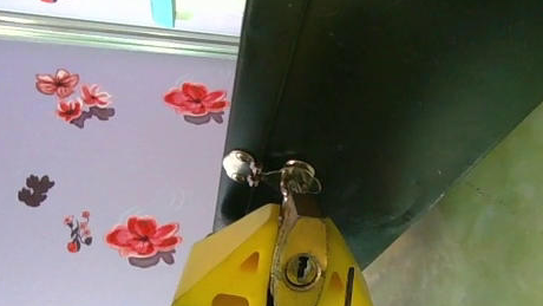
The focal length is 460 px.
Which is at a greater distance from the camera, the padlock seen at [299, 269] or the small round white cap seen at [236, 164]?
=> The small round white cap.
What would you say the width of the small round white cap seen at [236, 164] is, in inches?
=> 0.6 inches.
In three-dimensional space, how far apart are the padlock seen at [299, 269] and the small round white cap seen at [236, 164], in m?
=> 0.068 metres.
